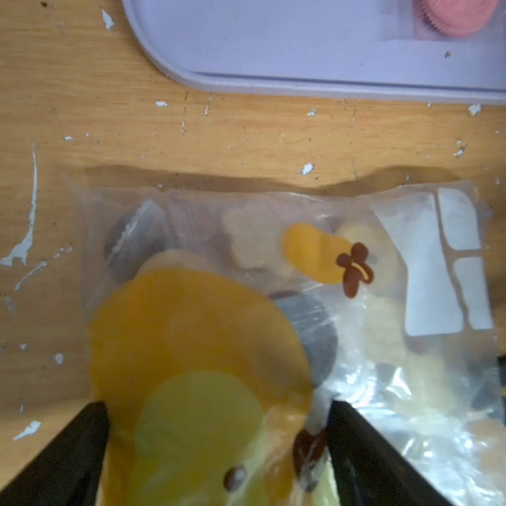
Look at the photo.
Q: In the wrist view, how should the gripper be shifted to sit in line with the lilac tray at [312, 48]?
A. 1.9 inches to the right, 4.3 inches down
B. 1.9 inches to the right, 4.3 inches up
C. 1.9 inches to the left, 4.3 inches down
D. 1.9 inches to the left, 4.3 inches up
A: B
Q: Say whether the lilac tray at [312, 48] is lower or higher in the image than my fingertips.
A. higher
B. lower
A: A
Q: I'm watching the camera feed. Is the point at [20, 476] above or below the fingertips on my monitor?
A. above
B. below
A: B
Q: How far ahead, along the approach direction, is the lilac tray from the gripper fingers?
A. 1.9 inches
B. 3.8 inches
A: B
